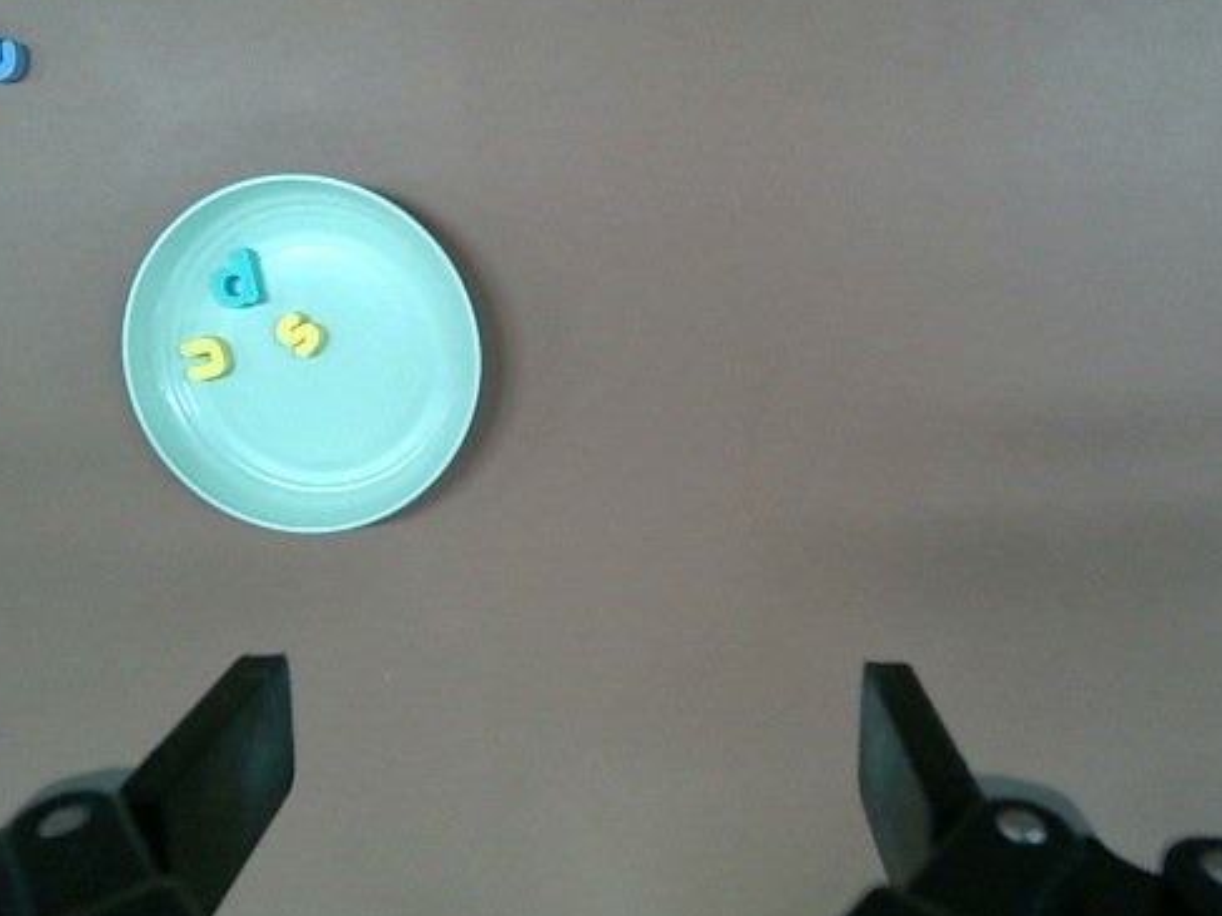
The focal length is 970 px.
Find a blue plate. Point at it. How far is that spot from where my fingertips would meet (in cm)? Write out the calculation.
Where the fingertips would meet: at (584, 683), depth ≈ 16.4 cm
Blue plate: at (322, 440), depth ≈ 55.4 cm
Forward = object depth - fingertip depth = 55.4 - 16.4 = 39.0 cm
Right of the fingertips ≈ -17.5 cm
Down from the fingertips ≈ 0.3 cm
Distance = √(forward² + right² + down²) = √(39.0² + (-17.5)² + 0.3²) = 42.7 cm
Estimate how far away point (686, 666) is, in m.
0.570
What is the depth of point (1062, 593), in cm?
55.9
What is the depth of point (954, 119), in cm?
53.0
